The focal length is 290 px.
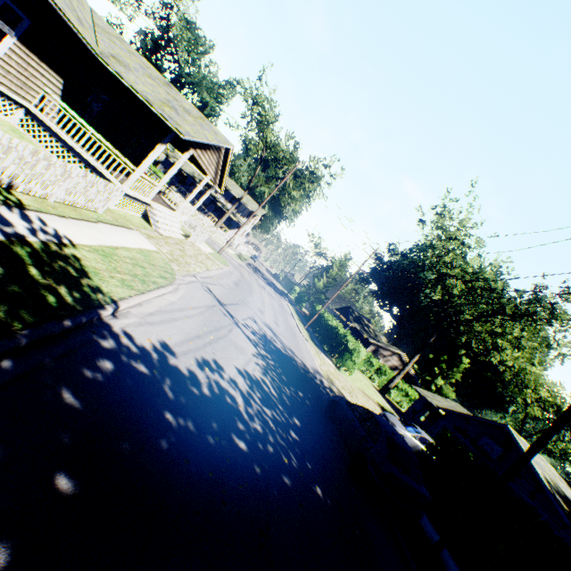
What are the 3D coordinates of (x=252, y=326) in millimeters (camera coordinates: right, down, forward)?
(-1658, 2056, 14148)

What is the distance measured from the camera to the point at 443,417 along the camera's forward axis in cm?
2469

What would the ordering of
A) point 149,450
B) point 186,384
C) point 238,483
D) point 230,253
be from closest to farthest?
point 149,450
point 238,483
point 186,384
point 230,253

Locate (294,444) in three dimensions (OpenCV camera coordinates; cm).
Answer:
(24, 408, 731)

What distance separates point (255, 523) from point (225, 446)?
50.9 inches

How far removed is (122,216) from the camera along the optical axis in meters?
13.1

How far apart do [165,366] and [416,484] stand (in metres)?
7.40

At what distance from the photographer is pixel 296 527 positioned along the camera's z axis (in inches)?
191

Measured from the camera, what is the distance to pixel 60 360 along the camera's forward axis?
4066mm

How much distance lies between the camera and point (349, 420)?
9953 millimetres

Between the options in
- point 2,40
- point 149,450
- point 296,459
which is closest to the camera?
point 149,450

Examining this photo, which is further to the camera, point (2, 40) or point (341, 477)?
point (2, 40)

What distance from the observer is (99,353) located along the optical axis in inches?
188

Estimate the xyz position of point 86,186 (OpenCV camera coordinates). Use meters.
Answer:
(-6.31, -3.15, 9.04)

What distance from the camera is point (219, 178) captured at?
849 inches

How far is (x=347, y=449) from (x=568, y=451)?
50676mm

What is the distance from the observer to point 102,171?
40.2 feet

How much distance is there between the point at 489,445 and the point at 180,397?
23587 millimetres

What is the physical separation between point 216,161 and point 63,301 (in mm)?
15906

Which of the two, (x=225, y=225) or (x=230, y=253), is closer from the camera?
(x=230, y=253)

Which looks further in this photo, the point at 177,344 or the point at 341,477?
the point at 341,477

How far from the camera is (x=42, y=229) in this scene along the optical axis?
6457 millimetres

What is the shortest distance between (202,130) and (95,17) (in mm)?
8757
